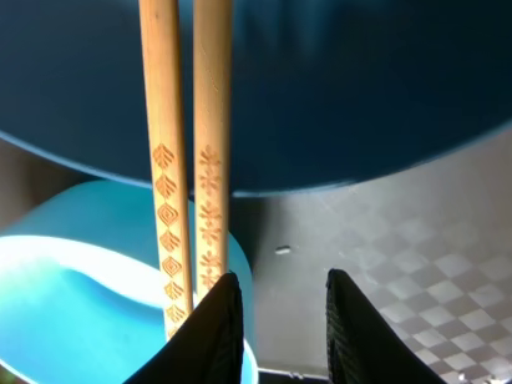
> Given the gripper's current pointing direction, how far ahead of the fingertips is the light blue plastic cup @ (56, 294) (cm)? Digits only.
7.5
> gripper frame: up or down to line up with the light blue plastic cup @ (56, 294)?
down
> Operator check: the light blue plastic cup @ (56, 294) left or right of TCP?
left
